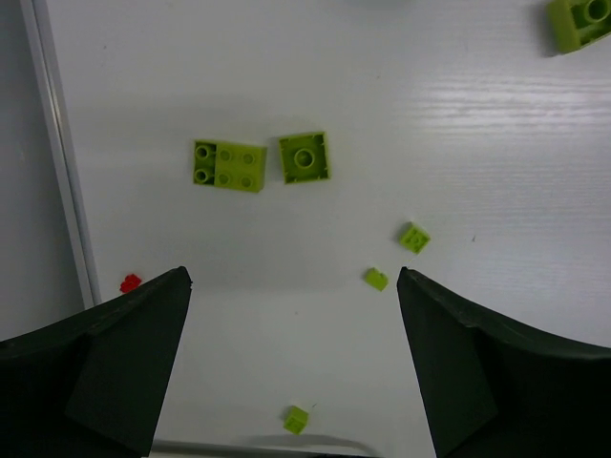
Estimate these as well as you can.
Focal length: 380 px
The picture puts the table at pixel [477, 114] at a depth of 25.0 centimeters.
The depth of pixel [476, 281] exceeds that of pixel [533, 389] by 22.0 centimeters.
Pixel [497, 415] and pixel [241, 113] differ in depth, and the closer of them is pixel [497, 415].
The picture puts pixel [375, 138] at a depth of 26.1 centimeters.
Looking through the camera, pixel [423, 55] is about 24.3 centimeters away.
